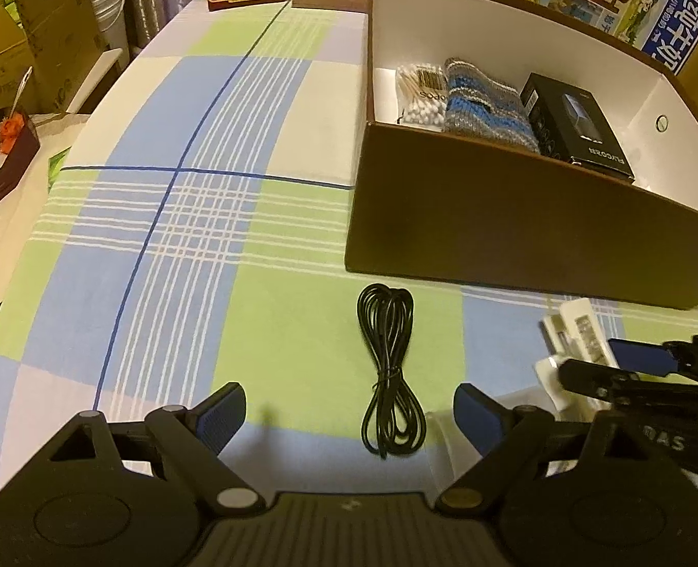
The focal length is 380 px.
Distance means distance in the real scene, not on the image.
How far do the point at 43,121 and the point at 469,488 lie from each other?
110.0 cm

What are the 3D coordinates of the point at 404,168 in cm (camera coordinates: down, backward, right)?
(-4.9, -15.9, 2.4)

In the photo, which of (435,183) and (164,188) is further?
(164,188)

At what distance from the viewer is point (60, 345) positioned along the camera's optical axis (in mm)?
197

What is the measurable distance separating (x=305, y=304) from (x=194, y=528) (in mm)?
184

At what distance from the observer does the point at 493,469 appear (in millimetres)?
67

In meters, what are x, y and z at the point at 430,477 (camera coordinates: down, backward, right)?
(0.107, -0.189, 0.045)

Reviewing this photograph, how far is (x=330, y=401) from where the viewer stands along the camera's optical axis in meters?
0.205

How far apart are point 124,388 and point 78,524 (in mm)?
175

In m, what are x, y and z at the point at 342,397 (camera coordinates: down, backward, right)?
(0.063, -0.207, -0.004)

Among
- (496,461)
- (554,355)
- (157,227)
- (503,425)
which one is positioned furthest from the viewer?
(157,227)

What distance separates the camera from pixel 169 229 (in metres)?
0.246

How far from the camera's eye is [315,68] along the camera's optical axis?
34.3 centimetres

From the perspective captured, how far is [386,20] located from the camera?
0.976 feet

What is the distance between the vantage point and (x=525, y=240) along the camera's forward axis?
19.5 cm

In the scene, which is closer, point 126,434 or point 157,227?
point 126,434

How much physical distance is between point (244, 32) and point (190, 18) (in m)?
0.106

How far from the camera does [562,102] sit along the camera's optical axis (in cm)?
29.4

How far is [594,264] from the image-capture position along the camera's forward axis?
21.0cm

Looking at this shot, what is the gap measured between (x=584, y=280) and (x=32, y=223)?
83.0 centimetres

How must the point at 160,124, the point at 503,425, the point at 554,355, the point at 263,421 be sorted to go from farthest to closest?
the point at 160,124
the point at 554,355
the point at 263,421
the point at 503,425

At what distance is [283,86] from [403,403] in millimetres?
296

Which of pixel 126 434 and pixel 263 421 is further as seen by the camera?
pixel 263 421
